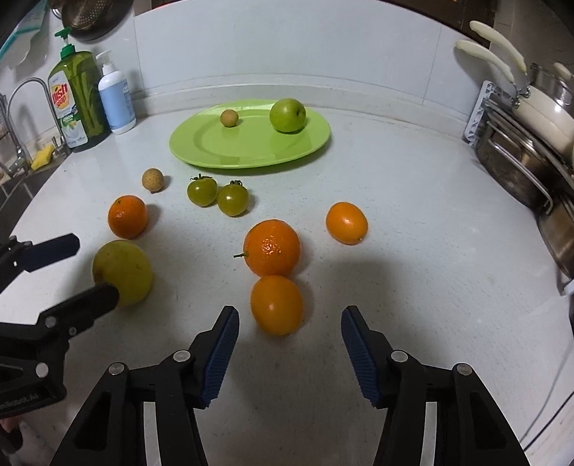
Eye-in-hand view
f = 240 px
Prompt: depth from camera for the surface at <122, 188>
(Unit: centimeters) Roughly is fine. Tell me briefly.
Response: 24 cm.

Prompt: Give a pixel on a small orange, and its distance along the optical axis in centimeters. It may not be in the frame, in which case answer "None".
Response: <276, 304>, 13 cm

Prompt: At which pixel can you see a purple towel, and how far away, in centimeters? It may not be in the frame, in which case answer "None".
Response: None

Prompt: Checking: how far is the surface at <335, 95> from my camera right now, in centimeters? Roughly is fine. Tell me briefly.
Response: It's 39 cm away.

